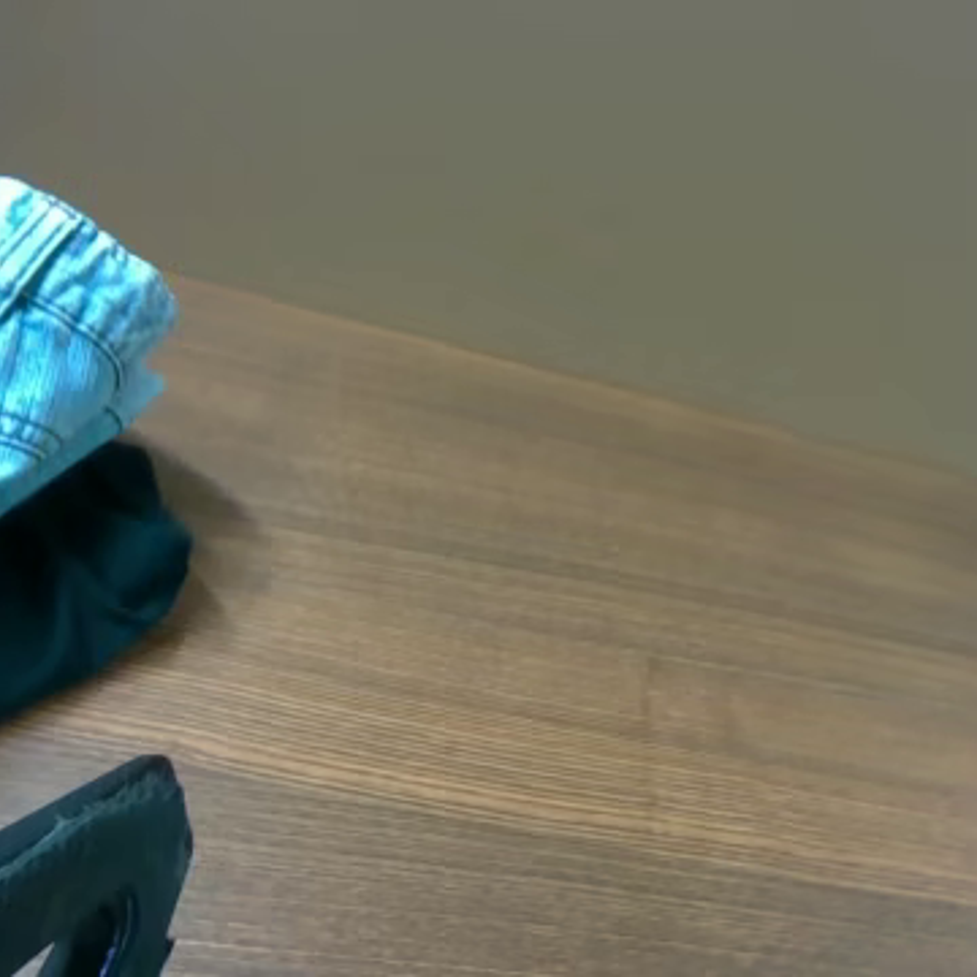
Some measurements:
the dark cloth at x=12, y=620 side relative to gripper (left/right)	left
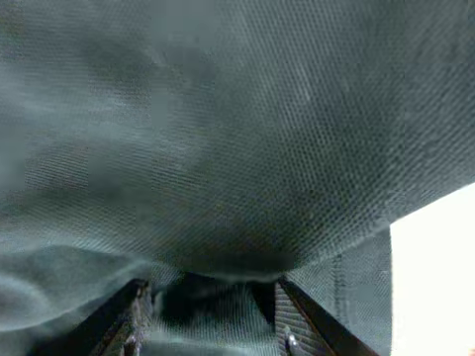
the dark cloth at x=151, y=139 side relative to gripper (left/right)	left
